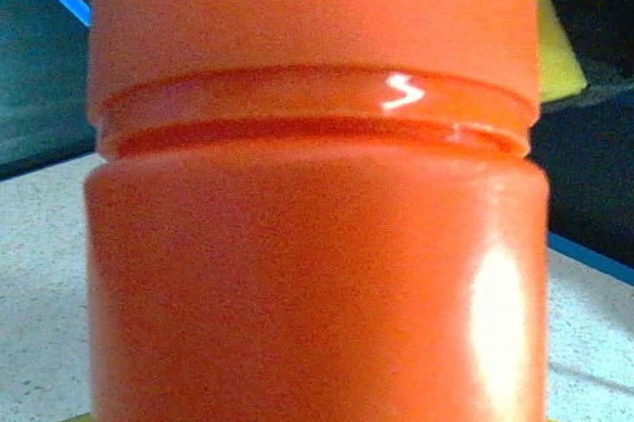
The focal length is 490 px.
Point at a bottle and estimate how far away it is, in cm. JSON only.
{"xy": [310, 294], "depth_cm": 4.5}
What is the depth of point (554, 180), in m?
0.607
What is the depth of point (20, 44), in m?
0.497
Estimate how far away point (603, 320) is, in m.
0.486
